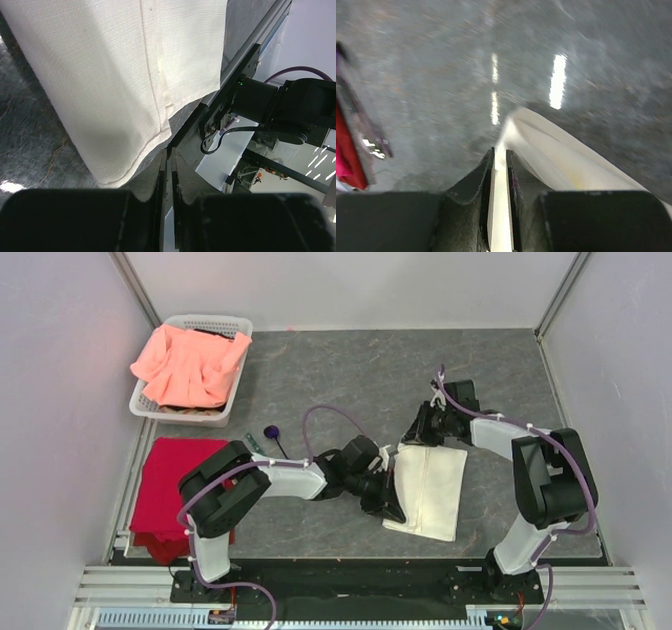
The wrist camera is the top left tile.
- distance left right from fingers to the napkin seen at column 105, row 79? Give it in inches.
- Close to 1.3 in to the left.
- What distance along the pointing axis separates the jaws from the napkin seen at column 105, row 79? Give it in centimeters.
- Around 1.1 cm forward.
